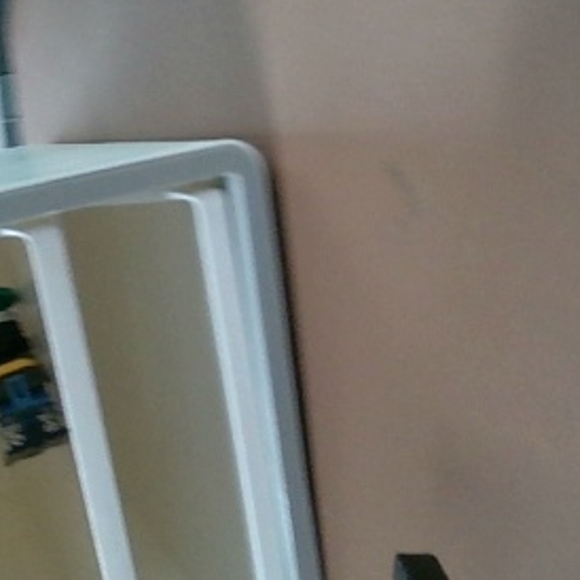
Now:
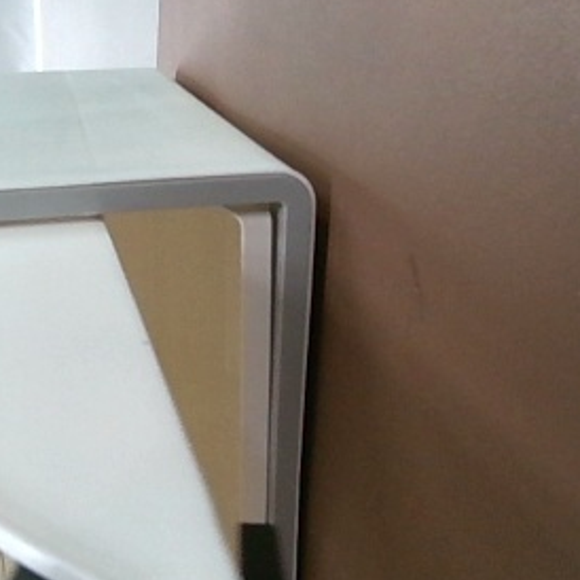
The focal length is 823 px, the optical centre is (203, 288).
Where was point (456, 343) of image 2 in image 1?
[465, 215]
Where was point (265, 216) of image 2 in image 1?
[216, 193]
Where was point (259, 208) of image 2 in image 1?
[207, 185]
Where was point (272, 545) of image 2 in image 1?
on the gripper
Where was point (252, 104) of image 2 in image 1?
[159, 126]
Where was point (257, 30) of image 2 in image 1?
[149, 55]
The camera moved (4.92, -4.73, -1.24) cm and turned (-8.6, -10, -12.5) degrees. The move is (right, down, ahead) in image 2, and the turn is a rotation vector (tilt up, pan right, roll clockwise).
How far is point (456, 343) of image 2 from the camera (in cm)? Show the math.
In image 1: (465, 215)
Lens distortion: small
Without the rotation = (465, 215) rotated by (8.6, 10, 12.5) degrees = (666, 160)
Disparity in x = 666 − 456 = 210 px
Pixels from centre = 666 − 203 = 463 px
Depth = (focal length × move right − pixels from centre × move ahead) / disparity = (823 × 4.92 − 463 × (-1.24)) / 210 = (4049.16 − (-574.12)) / 210 = 4623.28 / 210 = 22.0 cm
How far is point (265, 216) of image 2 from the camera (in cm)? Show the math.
In image 1: (216, 193)
Lens distortion: small
Without the rotation = (216, 193) rotated by (8.6, 10, 12.5) degrees = (399, 84)
Disparity in x = 399 − 265 = 134 px
Pixels from centre = 399 − 203 = 196 px
Depth = (focal length × move right − pixels from centre × move ahead) / disparity = (823 × 4.92 − 196 × (-1.24)) / 134 = (4049.16 − (-243.04)) / 134 = 4292.2 / 134 = 32.0 cm
